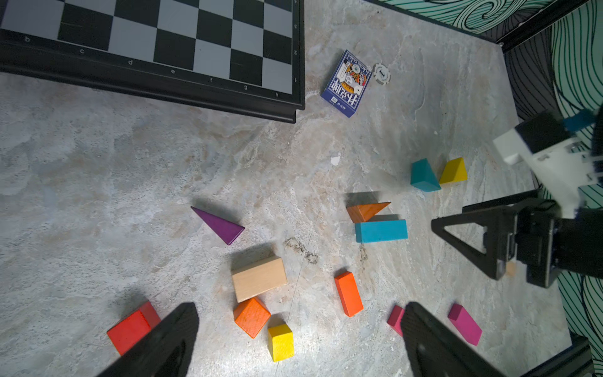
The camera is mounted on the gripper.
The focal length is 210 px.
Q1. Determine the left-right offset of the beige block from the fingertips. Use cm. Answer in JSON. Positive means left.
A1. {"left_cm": 4.3}

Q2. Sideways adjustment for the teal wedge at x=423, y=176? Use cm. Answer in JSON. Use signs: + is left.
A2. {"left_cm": -21.3}

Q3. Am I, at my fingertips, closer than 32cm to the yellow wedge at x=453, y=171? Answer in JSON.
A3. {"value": false}

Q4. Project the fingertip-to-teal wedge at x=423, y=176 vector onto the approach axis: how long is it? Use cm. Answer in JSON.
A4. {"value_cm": 26.6}

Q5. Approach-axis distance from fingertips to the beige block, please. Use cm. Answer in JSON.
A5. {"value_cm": 11.1}

